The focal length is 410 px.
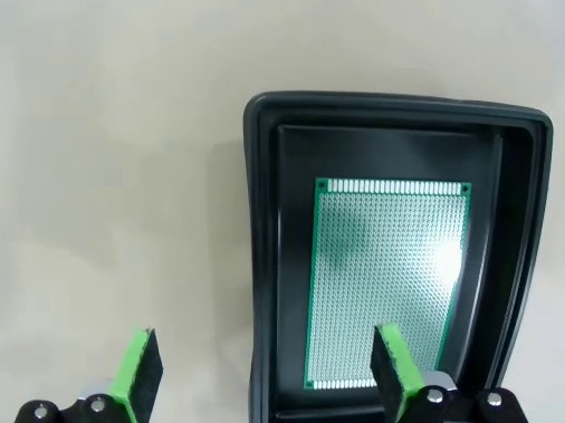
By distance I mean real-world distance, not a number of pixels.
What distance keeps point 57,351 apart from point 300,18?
0.721ft

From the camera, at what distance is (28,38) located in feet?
0.511

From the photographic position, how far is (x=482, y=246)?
19.4 centimetres

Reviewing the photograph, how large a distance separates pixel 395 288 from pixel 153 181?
0.130 metres

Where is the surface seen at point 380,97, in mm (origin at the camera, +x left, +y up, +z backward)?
(-37, 42, -144)

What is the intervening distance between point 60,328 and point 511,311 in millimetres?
244

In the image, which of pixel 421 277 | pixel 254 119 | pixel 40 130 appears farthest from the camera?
pixel 421 277

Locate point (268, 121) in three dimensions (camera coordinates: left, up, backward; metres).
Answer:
(0.005, 0.033, -0.143)

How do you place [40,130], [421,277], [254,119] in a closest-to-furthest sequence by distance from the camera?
[254,119]
[40,130]
[421,277]

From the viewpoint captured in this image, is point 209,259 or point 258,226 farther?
point 209,259

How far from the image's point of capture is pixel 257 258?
0.154m

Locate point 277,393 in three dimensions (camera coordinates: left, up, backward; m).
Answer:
(0.002, -0.100, -0.208)

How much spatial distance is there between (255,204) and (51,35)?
5.04 inches

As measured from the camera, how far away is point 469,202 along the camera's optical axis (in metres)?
0.188

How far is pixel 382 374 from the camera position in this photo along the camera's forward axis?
12.4cm

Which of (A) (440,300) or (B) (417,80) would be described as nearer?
(B) (417,80)

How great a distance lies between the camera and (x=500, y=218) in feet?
0.611

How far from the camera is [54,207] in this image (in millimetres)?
179

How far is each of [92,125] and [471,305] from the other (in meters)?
0.216

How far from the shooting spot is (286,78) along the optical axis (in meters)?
0.170

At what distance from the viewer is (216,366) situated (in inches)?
8.14

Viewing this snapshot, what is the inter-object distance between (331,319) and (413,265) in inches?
1.97

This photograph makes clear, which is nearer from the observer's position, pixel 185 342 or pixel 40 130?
pixel 40 130
